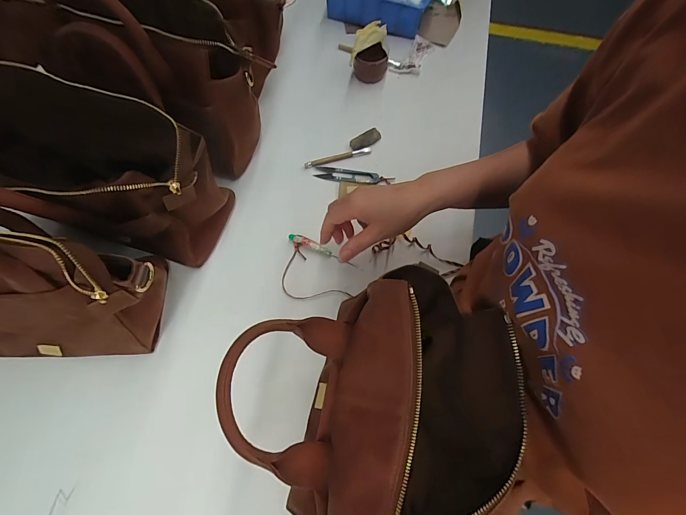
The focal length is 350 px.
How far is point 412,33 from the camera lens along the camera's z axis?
2.224 feet

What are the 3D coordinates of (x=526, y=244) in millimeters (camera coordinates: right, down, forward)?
(124, -9, 235)

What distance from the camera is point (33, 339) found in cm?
41.1

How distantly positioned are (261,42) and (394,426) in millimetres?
597

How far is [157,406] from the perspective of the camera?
45.8 cm

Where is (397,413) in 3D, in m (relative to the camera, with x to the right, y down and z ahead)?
(0.046, 0.131, 0.291)

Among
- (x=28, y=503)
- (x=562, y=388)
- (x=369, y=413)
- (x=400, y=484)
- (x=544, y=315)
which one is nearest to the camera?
(x=562, y=388)

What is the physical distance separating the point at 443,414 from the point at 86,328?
0.38 meters

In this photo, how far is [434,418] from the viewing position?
12.00 inches

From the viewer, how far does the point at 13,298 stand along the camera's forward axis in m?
0.34

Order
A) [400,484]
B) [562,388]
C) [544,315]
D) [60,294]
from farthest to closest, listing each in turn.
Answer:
[60,294]
[400,484]
[544,315]
[562,388]

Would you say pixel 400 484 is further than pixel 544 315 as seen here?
Yes

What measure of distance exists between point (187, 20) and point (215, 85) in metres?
0.09

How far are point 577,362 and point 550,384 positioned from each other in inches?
1.22

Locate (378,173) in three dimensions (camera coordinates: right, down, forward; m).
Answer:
(0.057, -0.133, 0.547)

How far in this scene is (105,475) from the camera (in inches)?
16.85

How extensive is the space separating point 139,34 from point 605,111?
1.419ft

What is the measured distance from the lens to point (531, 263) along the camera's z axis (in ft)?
0.77

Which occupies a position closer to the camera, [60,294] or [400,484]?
[400,484]

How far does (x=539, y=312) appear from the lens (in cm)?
22.6

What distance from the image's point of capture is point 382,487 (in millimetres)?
262

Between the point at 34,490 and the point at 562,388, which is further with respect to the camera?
the point at 34,490

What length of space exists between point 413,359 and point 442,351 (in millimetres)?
33
